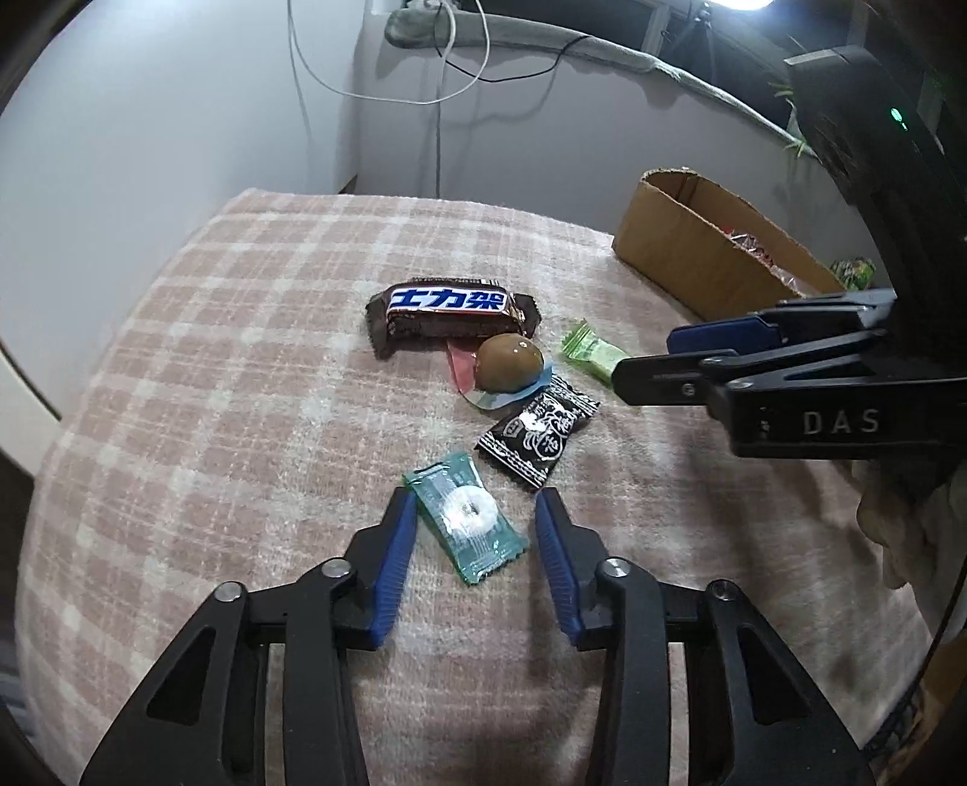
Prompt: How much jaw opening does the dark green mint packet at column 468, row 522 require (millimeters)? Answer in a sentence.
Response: I'd say 22 mm.

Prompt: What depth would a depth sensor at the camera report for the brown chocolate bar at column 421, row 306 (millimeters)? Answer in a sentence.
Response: It's 152 mm away.

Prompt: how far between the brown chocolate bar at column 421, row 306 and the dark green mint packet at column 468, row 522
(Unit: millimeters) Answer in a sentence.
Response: I'd say 89 mm.

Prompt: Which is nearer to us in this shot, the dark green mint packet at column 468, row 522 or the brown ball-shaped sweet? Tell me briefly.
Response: The dark green mint packet.

